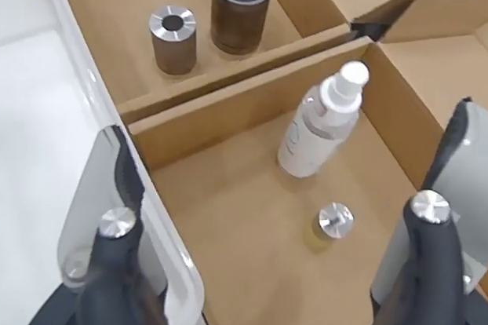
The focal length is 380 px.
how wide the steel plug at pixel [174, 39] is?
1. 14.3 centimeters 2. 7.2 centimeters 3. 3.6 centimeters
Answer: 3.
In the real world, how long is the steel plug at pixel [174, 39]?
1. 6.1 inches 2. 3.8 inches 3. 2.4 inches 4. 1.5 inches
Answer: 3.
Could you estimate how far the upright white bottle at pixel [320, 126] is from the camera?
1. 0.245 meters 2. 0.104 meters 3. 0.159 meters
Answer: 1.
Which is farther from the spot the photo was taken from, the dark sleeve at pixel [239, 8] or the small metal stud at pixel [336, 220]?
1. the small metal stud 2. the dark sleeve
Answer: 2.
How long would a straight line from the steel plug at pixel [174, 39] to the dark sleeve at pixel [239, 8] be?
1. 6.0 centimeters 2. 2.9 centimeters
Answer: 1.
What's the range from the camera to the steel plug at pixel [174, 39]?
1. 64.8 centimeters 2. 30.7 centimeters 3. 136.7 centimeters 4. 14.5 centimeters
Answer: 2.
